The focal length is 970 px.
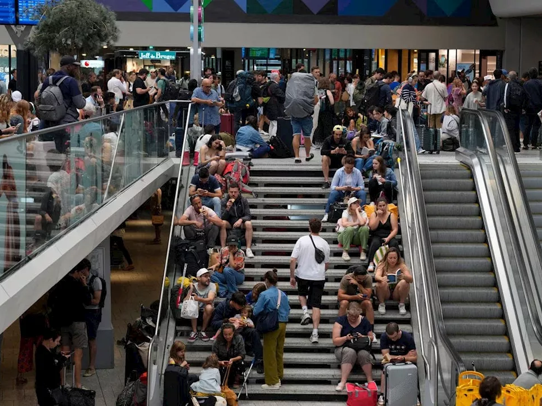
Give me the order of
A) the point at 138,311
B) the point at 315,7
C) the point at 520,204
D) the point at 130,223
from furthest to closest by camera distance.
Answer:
the point at 315,7
the point at 130,223
the point at 138,311
the point at 520,204

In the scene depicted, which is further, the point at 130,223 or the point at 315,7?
the point at 315,7

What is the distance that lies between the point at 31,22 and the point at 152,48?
40.2ft

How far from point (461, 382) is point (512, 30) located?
24.2 meters

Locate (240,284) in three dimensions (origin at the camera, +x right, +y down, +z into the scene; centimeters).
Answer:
(-47, 126, 1491)

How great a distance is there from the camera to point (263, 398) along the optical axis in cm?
1328

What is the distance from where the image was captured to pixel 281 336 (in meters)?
13.3

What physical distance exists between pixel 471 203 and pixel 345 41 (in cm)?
1816

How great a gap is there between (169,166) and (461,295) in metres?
6.67

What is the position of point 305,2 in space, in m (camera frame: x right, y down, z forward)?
(1.17, -6.90, 33.28)

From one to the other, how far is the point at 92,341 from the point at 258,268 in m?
2.84

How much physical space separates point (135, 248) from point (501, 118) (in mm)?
11593

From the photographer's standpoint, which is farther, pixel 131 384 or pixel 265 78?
pixel 265 78

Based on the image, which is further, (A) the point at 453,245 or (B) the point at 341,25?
(B) the point at 341,25

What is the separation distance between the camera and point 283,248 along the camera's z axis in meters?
16.0

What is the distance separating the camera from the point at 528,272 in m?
13.5

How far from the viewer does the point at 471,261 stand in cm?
1490

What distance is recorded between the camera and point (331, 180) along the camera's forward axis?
59.3 feet

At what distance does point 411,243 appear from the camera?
48.7 feet

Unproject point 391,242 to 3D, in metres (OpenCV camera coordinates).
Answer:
(1.88, 0.62, 15.14)

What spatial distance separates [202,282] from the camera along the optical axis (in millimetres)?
13944

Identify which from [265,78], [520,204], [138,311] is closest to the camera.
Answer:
[520,204]

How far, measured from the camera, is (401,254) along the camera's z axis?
1528 cm
